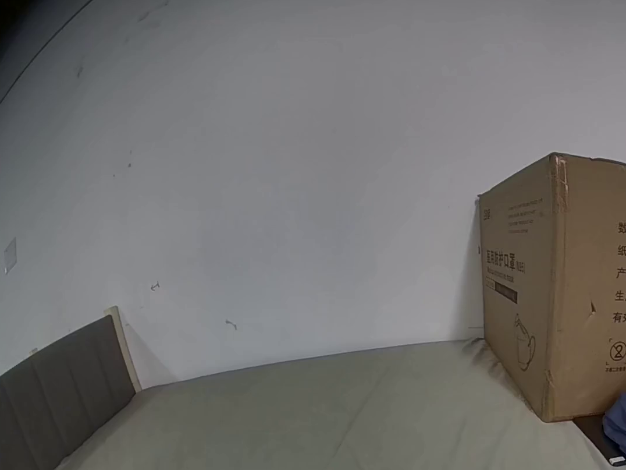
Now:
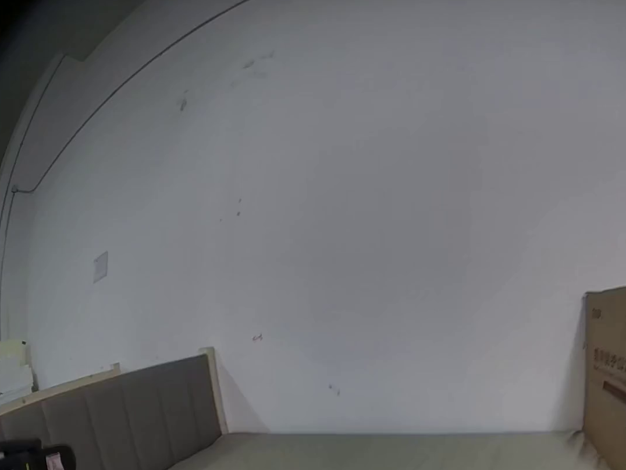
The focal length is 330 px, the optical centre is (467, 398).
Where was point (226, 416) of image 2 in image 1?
[136, 373]
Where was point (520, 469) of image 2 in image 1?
[409, 377]
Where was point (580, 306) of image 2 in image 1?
[473, 210]
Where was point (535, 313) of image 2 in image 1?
[425, 220]
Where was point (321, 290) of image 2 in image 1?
[209, 226]
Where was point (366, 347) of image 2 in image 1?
[256, 276]
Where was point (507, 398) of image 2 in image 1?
[401, 310]
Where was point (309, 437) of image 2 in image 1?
[213, 377]
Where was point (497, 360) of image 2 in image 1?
[388, 272]
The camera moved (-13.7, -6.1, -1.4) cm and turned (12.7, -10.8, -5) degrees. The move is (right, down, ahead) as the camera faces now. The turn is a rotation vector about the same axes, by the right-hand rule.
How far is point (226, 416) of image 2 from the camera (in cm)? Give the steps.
Same point in image 1: (136, 373)
Lens distortion: too large to triangulate
Depth by eye ~ 122.9 cm
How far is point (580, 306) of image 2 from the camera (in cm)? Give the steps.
Same point in image 1: (473, 210)
Lens distortion: too large to triangulate
Depth by eye ~ 108.9 cm
